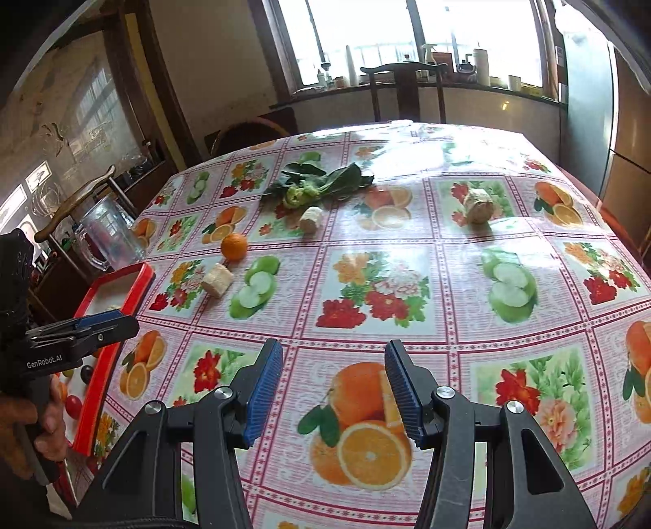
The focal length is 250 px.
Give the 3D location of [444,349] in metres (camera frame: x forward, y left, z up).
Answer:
(0.164, -0.082, -0.051)

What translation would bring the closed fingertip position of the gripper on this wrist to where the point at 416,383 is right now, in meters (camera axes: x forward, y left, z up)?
(-0.046, -0.030, -0.002)

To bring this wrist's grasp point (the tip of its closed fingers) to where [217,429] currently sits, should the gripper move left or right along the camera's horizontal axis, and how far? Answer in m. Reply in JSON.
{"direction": "left", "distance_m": 0.034}

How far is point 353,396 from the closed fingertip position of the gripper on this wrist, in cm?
5.3

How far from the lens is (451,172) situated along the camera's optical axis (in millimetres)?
298

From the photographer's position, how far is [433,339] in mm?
172

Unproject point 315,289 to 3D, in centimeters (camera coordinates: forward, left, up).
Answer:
(23.2, 1.5, -0.9)

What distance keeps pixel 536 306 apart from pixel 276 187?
1.169 ft

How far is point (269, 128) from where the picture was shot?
1.44m

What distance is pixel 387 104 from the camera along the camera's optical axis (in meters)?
1.11

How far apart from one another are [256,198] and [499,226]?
357 millimetres

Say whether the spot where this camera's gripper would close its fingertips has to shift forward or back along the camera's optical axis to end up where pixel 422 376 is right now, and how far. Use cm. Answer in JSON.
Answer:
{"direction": "back", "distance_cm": 4.0}

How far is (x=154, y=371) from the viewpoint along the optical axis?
200 millimetres

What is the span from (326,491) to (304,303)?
0.513 ft

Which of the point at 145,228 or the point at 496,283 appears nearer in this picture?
the point at 496,283

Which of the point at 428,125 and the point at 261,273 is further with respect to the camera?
the point at 428,125

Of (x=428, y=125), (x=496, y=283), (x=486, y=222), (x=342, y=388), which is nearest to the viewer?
(x=342, y=388)

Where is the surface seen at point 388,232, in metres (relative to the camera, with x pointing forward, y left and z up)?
(0.266, -0.062, 0.051)

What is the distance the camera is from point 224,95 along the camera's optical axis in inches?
50.55

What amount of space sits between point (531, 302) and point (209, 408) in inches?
8.84

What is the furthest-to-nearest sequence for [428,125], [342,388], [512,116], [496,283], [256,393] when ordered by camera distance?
[512,116], [428,125], [496,283], [342,388], [256,393]

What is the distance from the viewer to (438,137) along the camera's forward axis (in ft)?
1.18

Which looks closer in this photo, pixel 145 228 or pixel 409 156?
pixel 409 156

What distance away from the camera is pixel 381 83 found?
1.04m

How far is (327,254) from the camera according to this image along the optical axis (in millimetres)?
264

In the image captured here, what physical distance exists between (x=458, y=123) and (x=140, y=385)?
162.7cm

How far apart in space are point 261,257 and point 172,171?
1615mm
